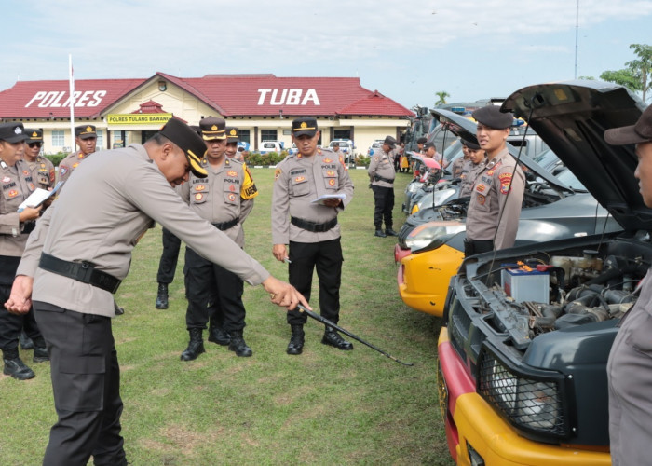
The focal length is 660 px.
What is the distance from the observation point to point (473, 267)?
3.67 metres

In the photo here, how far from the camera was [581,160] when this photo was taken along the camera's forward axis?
367cm

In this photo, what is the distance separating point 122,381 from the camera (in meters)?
4.75

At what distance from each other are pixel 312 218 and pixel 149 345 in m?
1.77

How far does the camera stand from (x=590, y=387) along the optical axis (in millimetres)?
2152

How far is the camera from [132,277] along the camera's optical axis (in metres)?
8.41

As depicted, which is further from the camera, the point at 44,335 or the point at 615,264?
the point at 615,264

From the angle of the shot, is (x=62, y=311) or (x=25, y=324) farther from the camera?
(x=25, y=324)

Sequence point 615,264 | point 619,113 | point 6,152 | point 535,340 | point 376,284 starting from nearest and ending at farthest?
point 535,340
point 619,113
point 615,264
point 6,152
point 376,284

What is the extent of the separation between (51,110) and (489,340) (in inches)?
1838

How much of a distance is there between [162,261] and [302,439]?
367 cm

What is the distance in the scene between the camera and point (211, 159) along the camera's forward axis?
221 inches

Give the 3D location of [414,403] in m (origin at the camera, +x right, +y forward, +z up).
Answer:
(0.58, 4.30, -1.11)

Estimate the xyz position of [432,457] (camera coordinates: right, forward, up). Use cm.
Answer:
(58, 359, -123)

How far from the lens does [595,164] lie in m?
3.60

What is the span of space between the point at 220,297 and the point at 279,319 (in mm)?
1072

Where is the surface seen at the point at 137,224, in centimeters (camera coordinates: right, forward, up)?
(-85, 295, 4)

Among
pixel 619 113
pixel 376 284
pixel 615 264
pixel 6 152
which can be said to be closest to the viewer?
pixel 619 113

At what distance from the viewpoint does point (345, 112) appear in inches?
1630

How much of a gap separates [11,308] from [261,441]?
1.57 m

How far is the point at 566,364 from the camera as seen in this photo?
85.5 inches

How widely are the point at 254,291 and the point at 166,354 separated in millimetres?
2280

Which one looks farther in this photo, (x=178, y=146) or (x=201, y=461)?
(x=201, y=461)
